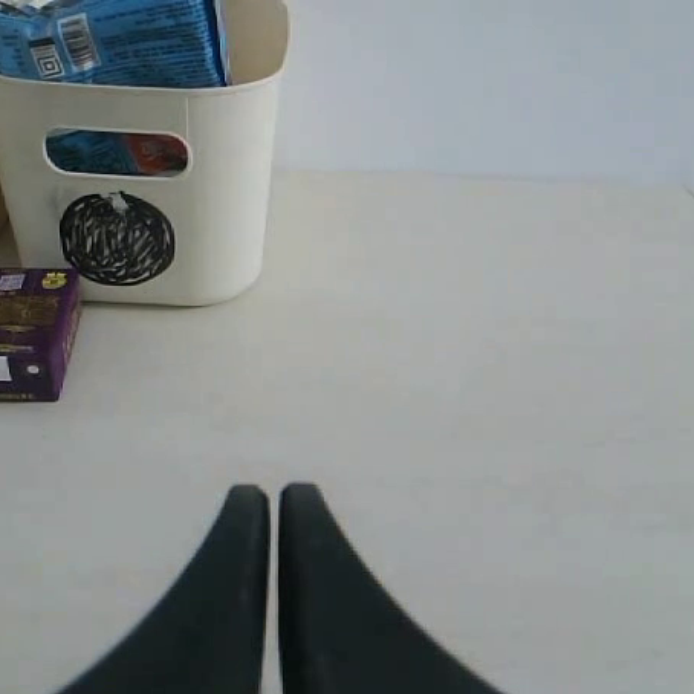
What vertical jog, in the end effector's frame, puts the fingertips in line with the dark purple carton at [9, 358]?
down 0.073 m

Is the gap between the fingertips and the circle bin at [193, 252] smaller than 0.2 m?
no

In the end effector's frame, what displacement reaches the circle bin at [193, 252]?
left 0.050 m, down 0.039 m and forward 0.335 m

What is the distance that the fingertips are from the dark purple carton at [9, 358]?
0.297 m

